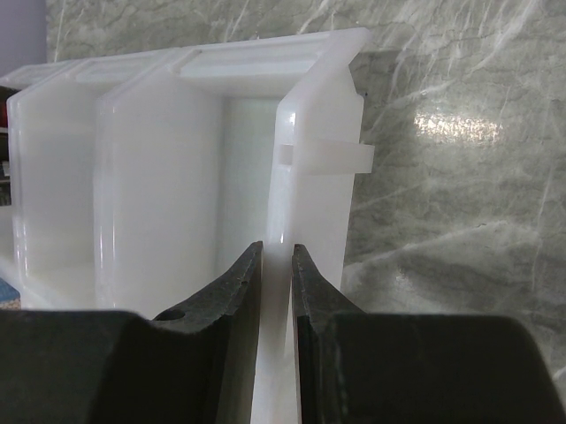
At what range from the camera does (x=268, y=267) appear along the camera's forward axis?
0.13 meters

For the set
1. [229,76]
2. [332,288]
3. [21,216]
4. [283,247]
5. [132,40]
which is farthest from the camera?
[132,40]

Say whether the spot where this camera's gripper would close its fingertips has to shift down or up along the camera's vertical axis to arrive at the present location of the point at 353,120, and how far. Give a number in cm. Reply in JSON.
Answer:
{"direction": "up", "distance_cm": 6.2}

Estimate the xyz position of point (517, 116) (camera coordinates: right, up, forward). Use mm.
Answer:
(97, 40, 146)

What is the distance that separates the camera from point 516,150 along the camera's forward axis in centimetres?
14.8

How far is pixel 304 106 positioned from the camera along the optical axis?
0.402 ft

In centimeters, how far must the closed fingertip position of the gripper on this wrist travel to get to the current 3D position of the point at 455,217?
8.7

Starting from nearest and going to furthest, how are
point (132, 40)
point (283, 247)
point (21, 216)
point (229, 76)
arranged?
point (283, 247) < point (229, 76) < point (21, 216) < point (132, 40)

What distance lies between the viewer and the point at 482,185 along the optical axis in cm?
15.6

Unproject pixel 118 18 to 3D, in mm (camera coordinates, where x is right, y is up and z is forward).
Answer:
(-148, 166, 297)

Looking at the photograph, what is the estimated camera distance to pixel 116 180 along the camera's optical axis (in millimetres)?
181

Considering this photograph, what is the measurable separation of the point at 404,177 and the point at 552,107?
6.5 centimetres

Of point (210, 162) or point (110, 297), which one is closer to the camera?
point (110, 297)

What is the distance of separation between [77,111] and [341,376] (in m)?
0.30

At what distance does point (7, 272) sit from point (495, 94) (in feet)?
1.13

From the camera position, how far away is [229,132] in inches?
9.07

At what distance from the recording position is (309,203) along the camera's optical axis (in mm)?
138

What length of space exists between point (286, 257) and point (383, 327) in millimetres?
97

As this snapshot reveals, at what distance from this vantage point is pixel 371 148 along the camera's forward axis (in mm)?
178

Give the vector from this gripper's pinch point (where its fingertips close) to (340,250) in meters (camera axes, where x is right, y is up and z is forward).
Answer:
(0.033, -0.003, 0.038)

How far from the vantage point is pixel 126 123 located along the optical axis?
0.18 metres

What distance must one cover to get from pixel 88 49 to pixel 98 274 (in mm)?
249

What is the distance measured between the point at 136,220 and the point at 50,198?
0.12 m

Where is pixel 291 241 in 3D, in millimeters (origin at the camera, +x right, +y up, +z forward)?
(1, -12, 130)

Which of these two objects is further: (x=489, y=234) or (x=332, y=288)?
(x=489, y=234)

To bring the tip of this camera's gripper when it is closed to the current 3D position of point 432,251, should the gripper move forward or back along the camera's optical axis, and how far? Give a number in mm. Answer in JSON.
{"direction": "forward", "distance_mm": 23}

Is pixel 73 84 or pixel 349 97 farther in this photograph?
pixel 73 84
